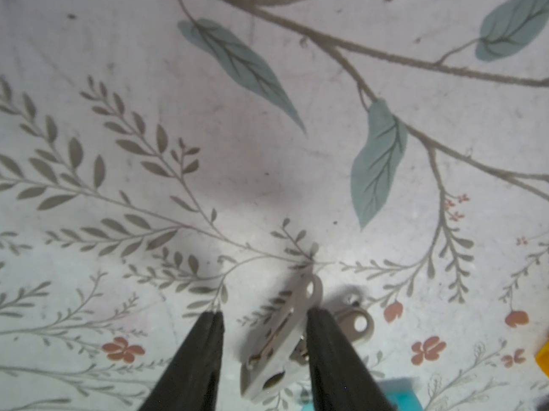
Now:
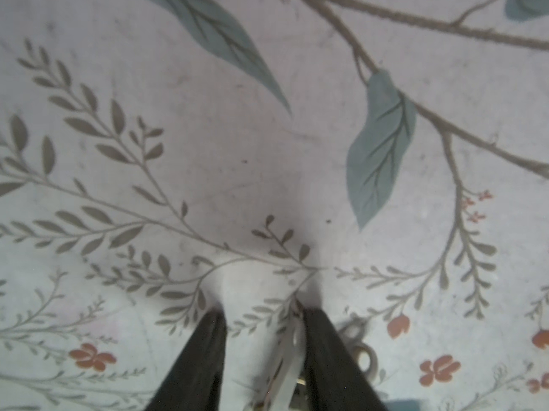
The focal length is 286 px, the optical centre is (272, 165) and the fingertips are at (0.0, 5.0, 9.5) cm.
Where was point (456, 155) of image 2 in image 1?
[440, 165]
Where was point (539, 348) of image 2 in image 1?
[511, 327]
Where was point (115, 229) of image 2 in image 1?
[152, 233]
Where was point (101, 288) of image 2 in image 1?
[136, 286]
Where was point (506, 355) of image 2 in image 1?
[484, 334]
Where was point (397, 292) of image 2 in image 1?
[392, 281]
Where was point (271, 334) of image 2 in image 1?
[282, 323]
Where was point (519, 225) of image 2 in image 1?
[491, 222]
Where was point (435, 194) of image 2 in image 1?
[423, 198]
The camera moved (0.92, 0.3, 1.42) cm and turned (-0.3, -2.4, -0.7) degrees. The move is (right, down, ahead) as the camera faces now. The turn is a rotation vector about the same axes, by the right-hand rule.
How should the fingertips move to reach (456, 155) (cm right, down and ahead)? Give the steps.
Match in image 1: (440, 165)
Lens distortion: small, but non-square pixels can throw off triangulation
Depth ~ 7.7 cm
Right of the camera = (x - centre x) * depth / focal length = (456 - 272) * 7.7 / 286 = 5.0 cm
Down from the camera = (y - centre y) * depth / focal length = (155 - 165) * 7.7 / 286 = -0.3 cm
Offset = (right, down, depth) - fingertips = (5.0, -0.3, 7.7) - (0.0, 5.0, 9.5) = (5.0, -5.3, -1.8) cm
Between the fingers? no
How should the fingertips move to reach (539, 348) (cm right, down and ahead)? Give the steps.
Match in image 1: (511, 327)
Lens distortion: small
With the camera's turn undone = (511, 327) rotated by (0.3, 2.4, 0.7) degrees = (529, 334)
Disparity in y = 334 - 348 = -14 px
Pixels from centre = 334 - 165 = 169 px
Depth = (focal length * move down - pixels from centre * move ahead) / disparity = (286 * 0.3 - 169 * 1.42) / (-14) = (85.8 - 239.98) / (-14) = -154.18 / (-14) = 11.0 cm
Right of the camera ~ 10.4 cm
Down from the camera ~ 6.6 cm
Offset = (right, down, depth) - fingertips = (10.4, 6.6, 11.0) - (0.0, 5.0, 9.5) = (10.4, 1.6, 1.5) cm
Between the fingers? no
